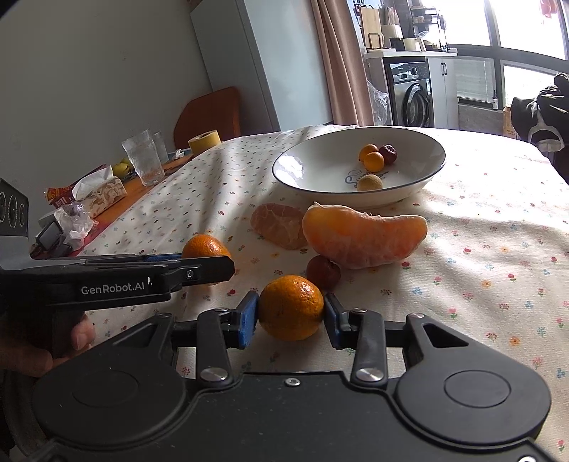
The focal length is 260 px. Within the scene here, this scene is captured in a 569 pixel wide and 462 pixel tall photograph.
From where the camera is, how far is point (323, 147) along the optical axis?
1.207ft

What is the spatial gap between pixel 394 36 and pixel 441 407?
7.692 feet

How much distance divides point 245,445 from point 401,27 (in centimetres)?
308.8

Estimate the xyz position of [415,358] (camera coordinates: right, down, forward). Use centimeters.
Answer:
(3.7, 3.8, 6.7)

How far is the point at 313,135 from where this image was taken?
0.484m

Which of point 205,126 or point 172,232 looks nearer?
point 172,232

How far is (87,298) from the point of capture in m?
0.094

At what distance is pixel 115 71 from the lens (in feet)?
3.047

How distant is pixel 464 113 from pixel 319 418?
2.916m

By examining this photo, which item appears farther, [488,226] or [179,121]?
[179,121]

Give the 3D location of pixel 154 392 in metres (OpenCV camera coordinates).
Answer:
(-0.031, 0.035, 0.045)

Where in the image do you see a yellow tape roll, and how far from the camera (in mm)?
(203, 139), 597 mm

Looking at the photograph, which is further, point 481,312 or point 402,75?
point 402,75

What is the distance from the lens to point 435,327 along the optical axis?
77mm

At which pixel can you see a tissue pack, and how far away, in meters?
[102, 188], 0.512 meters

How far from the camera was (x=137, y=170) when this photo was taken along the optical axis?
20.94 inches

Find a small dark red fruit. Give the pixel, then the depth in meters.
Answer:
(322, 271), 0.184 meters

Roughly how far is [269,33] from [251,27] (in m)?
0.085

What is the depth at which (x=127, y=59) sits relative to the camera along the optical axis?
94.6 centimetres

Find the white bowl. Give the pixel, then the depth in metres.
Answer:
(319, 175), 0.339 metres

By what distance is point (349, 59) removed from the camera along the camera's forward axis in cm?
108.6
